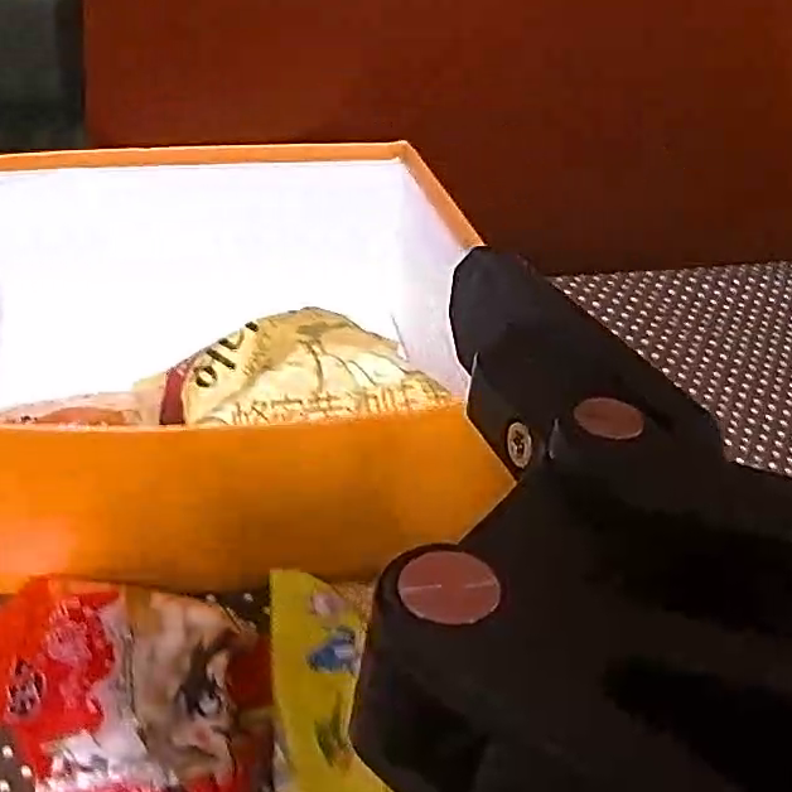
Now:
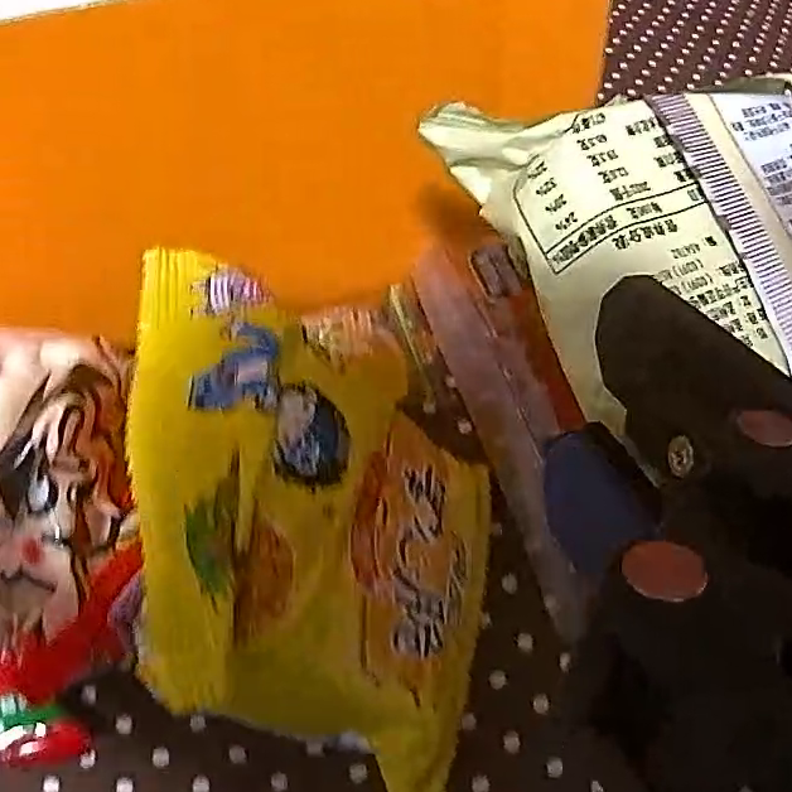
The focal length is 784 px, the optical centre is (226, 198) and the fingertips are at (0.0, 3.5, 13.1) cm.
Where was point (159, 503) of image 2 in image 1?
[297, 720]
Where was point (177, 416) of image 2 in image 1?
[301, 673]
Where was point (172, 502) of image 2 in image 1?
[305, 720]
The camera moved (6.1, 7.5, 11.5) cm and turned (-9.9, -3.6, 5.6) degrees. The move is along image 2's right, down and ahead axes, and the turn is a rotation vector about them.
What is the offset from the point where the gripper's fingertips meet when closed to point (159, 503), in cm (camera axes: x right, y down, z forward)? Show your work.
Match in image 1: (297, 720)
Lens distortion: too large to triangulate
Depth ≈ 11.6 cm
Right of the camera ≈ -1.0 cm
Down from the camera ≈ 4.8 cm
From the fingertips = (right, down, depth) − fingertips = (-1.0, 4.8, 11.6) − (0.0, 3.5, 13.1) = (-1.0, 1.3, -1.5) cm
Between the fingers? yes
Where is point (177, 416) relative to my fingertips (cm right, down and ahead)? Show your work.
Match in image 1: (301, 673)
Lens distortion: too large to triangulate
Depth ≈ 12.7 cm
Right of the camera = (x − centre x) × depth ÷ focal length = (177 − 226) × 12.7 ÷ 784 = -0.8 cm
Down from the camera = (y − centre y) × depth ÷ focal length = (416 − 198) × 12.7 ÷ 784 = 3.5 cm
From the fingertips = (right, down, depth) − fingertips = (-0.8, 3.5, 12.7) − (0.0, 3.5, 13.1) = (-0.8, 0.0, -0.4) cm
Between the fingers? yes
